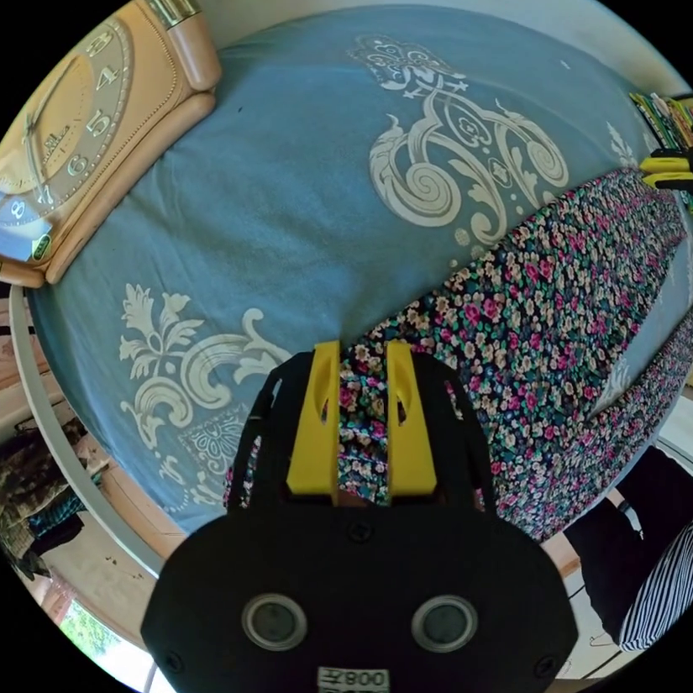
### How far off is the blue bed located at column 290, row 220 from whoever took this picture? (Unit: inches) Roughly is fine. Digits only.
8

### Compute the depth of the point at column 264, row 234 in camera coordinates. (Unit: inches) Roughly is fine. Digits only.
8

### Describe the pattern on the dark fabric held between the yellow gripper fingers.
It has a dense floral print with pink and cream flowers and green leaves.

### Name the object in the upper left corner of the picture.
It is a clock.

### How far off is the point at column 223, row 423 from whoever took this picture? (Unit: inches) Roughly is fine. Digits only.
10

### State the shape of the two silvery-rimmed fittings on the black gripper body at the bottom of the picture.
They are round.

